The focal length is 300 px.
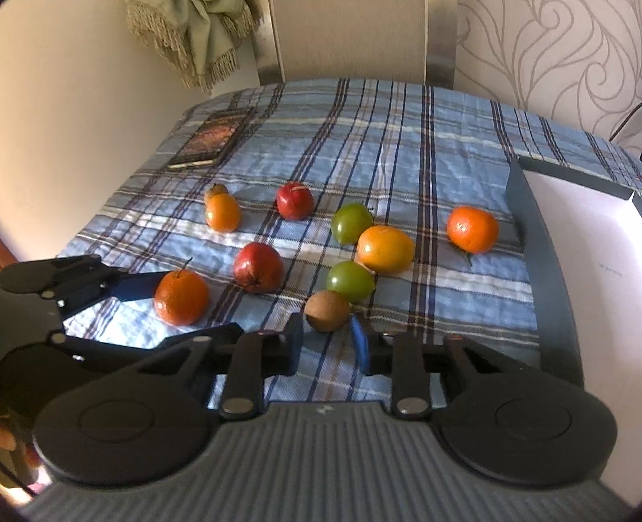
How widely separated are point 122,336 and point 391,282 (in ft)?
0.658

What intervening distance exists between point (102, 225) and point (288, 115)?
292 millimetres

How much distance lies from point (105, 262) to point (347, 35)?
51.7 centimetres

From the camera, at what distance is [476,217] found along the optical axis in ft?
0.617

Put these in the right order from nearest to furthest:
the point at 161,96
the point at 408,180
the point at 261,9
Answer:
the point at 408,180 → the point at 261,9 → the point at 161,96

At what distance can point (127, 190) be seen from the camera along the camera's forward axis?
1.047 feet

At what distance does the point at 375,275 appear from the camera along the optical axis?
0.666 ft

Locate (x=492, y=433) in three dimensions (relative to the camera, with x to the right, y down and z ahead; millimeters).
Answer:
(32, 36, 42)

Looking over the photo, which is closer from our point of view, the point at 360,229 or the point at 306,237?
the point at 360,229

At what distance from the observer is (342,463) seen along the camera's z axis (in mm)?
41

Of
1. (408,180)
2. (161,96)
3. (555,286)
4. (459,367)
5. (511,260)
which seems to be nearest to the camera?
(459,367)

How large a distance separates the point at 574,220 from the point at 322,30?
0.506 meters

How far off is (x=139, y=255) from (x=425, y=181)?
0.277m

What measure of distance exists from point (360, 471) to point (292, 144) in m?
0.341

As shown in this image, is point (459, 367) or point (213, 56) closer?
point (459, 367)

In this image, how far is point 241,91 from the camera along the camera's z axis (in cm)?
46.9

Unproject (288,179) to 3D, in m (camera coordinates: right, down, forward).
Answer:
(-0.037, -0.066, 0.288)

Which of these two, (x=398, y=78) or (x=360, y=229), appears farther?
(x=398, y=78)

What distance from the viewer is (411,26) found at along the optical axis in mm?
394

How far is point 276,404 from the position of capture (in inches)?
2.22

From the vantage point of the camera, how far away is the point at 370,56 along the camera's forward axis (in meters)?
0.462

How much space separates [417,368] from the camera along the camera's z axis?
0.071 meters

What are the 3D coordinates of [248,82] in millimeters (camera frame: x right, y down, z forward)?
(-171, -360, 566)
